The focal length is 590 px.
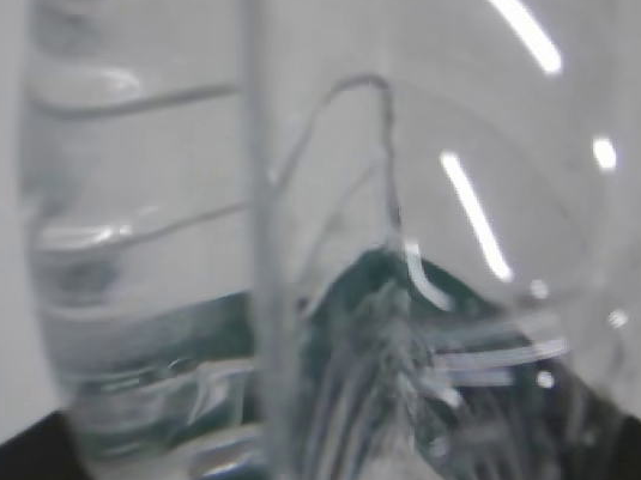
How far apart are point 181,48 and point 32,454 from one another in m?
0.298

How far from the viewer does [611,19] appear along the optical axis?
0.348 meters

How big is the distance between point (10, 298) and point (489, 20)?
1.038 ft

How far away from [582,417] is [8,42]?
326 millimetres

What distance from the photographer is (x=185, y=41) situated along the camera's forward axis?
335 mm

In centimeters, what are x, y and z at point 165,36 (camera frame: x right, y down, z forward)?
(-8.9, -11.7, 33.5)

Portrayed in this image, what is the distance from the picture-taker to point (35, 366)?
335 mm

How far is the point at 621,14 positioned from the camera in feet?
1.136

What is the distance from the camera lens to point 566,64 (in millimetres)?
352

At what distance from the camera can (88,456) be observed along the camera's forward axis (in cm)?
7.2

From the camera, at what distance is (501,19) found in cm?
35.7

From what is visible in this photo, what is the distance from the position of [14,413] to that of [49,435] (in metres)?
0.281

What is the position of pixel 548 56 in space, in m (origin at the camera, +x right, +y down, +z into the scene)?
(0.139, -0.112, 0.353)

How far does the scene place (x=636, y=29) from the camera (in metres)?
0.343

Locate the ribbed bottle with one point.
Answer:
(343, 236)
